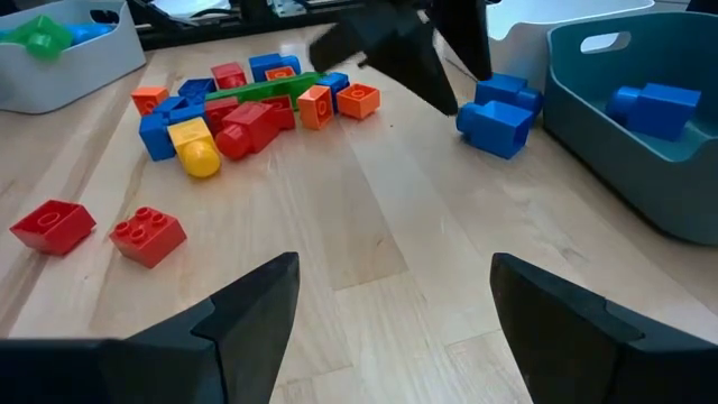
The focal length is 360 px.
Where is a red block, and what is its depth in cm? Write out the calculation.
Location: (146, 237)
Opposite edges: (125, 255), (169, 215)
Apparent size = √((169 - 125)² + (255 - 215)²) = 59 px
Real size ≈ 3.9 cm
Distance = focal length × real size / apparent size = 360 × 3.9 / 59 = 23.8 cm
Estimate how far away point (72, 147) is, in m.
0.375
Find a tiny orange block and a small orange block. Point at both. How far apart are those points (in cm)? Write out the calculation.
Tiny orange block: at (360, 97), depth ≈ 36.6 cm
Small orange block: at (315, 100), depth ≈ 34.6 cm
Gap in the image plane ≈ 4.4 cm
Depth gap = 36.6 - 34.6 = 2.0 cm
Straight-line distance = √(gap in the image plane² + depth gap²) = √(4.4² + 2.0²) = 4.8 cm
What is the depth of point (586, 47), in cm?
33.2
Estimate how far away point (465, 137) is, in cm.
33.6
